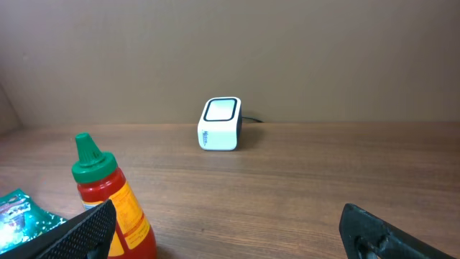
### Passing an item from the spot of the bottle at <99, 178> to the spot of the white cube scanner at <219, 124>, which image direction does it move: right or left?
right

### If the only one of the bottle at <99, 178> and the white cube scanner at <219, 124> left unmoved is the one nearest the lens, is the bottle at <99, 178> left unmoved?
yes

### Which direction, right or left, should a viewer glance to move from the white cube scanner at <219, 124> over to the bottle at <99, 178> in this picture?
left

